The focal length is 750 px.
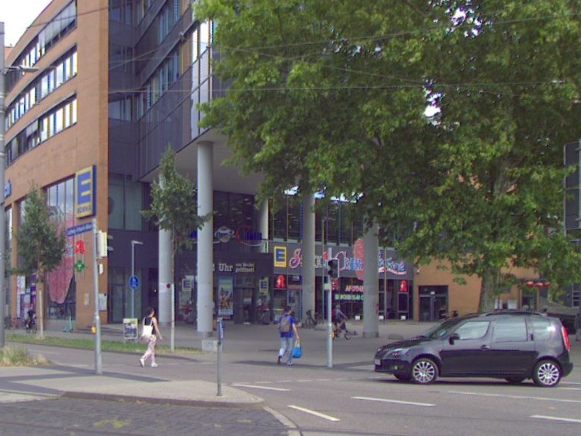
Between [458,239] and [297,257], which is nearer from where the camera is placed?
[458,239]

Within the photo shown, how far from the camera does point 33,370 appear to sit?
1633 cm

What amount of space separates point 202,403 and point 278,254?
4733cm

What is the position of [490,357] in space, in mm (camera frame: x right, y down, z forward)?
(4250, 2980, 17607)

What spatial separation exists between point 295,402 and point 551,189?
16.8 metres

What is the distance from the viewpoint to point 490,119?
25344 millimetres

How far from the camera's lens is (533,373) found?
17.8m

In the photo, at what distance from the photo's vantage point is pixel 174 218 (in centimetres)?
2824

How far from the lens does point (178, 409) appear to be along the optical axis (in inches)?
431

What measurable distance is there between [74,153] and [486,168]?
29.8 m

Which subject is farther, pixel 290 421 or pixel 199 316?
pixel 199 316

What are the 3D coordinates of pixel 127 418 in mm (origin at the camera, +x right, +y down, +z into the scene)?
(-2185, 2619, 9876)

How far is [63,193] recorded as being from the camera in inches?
2172

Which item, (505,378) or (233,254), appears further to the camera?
(233,254)

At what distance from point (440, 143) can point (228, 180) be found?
1043 inches

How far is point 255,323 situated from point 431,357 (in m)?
32.1

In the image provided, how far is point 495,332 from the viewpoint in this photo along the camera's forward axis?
17.8 meters

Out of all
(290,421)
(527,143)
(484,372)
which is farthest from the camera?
(527,143)

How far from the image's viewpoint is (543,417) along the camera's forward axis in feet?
36.7

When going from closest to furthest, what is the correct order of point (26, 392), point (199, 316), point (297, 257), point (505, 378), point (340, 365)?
1. point (26, 392)
2. point (505, 378)
3. point (340, 365)
4. point (199, 316)
5. point (297, 257)

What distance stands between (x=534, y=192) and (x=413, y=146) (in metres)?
4.30

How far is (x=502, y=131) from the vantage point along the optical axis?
25.7 metres

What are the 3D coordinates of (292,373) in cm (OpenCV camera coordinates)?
(3, 376, 1913)
